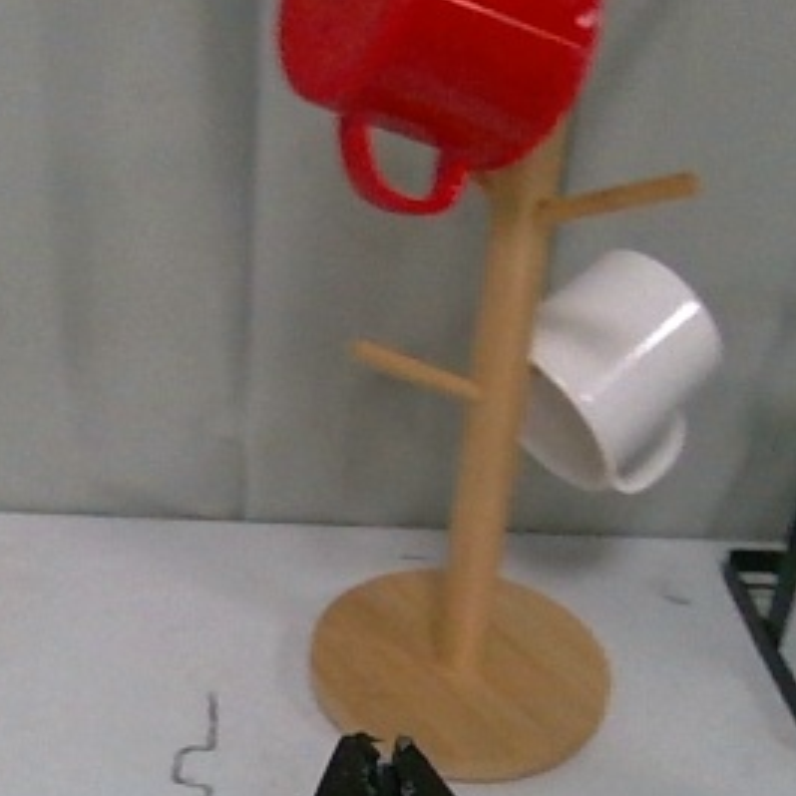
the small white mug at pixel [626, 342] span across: 0.062 m
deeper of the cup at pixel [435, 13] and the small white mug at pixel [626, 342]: the small white mug
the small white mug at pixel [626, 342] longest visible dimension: 0.090 m
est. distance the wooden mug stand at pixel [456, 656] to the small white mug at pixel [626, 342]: 0.146 m
